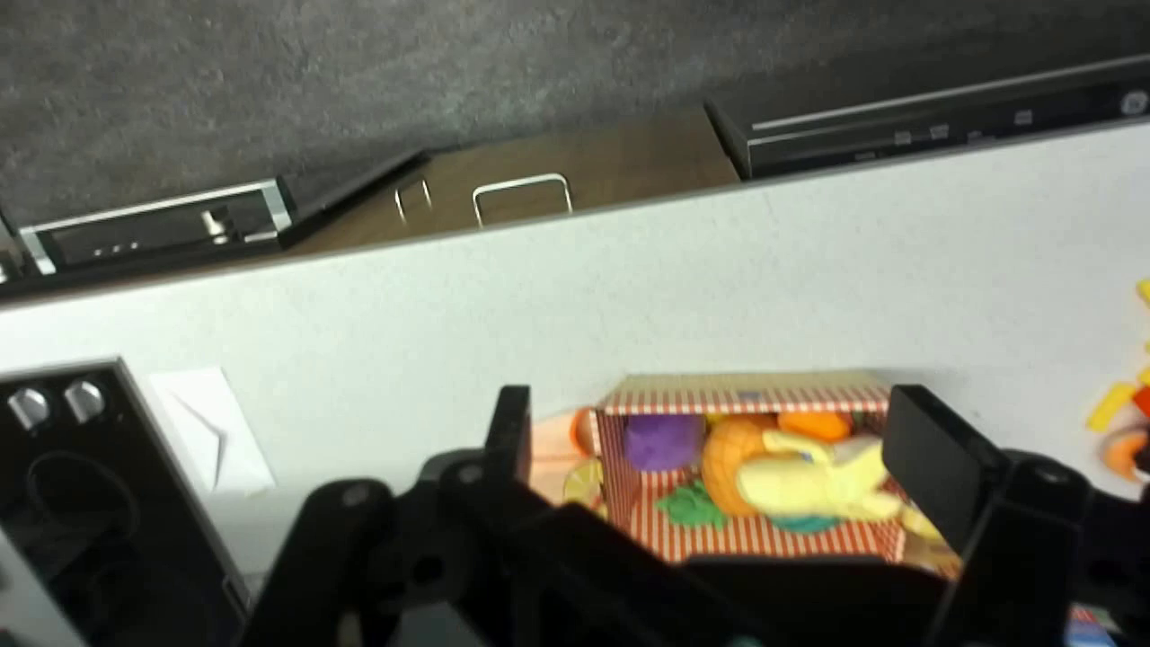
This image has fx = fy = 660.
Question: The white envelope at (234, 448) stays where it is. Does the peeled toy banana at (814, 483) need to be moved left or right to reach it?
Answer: left

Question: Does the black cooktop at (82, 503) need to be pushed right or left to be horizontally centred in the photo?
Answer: right

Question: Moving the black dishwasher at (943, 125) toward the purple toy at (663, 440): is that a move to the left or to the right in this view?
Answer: left

